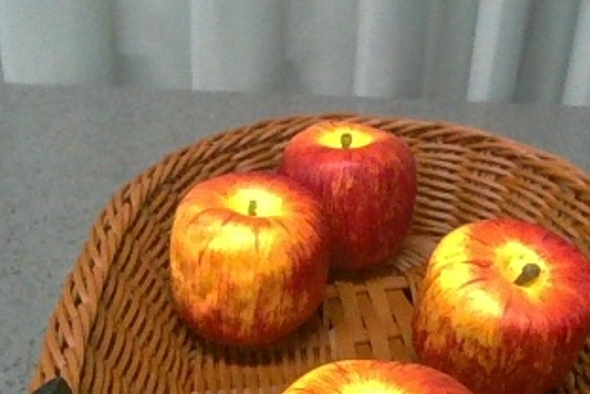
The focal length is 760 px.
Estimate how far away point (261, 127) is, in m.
0.41
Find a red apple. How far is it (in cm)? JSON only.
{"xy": [356, 167], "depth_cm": 34.4}
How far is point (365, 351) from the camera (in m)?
0.33
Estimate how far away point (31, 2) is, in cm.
62.7
